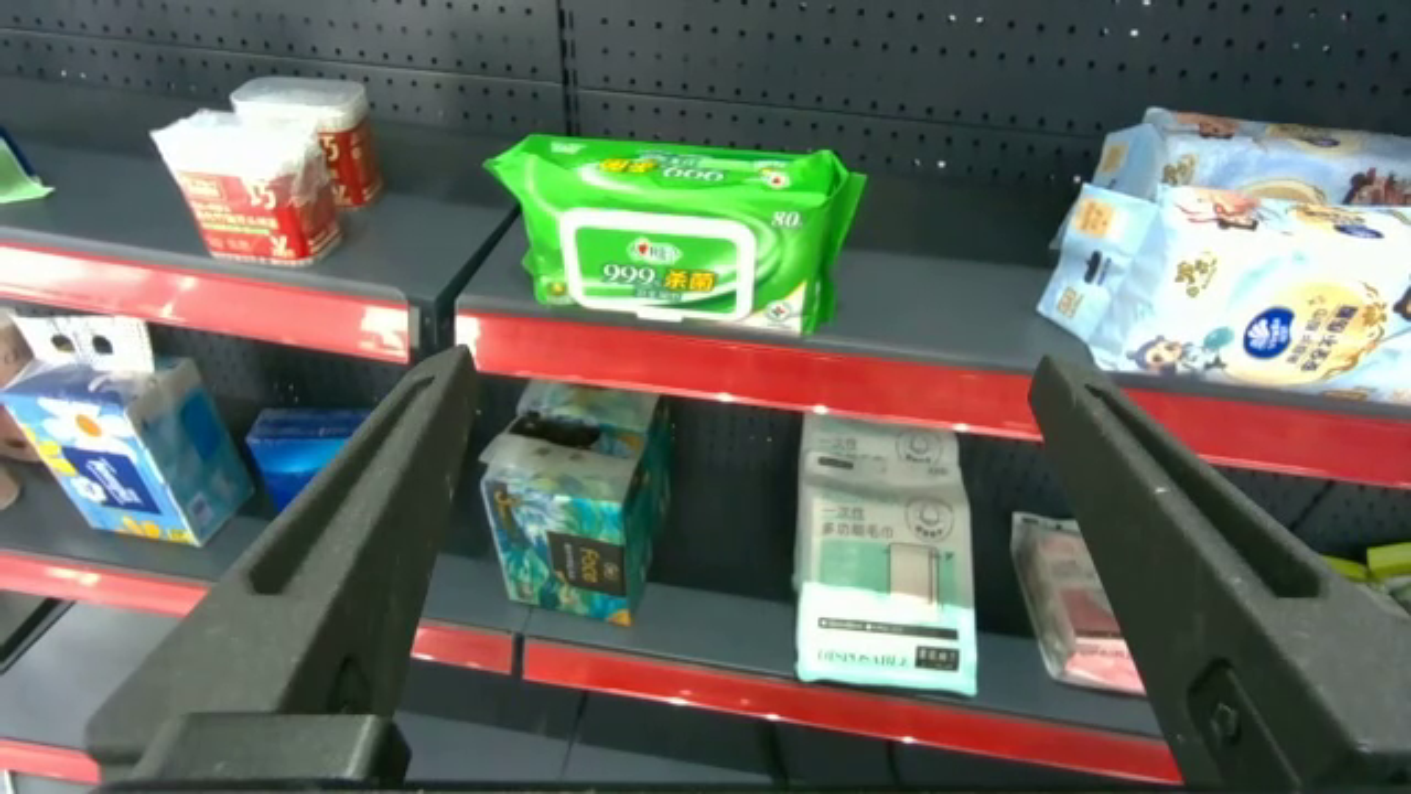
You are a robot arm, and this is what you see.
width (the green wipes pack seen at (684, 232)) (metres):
0.103
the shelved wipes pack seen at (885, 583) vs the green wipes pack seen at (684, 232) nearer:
green wipes pack
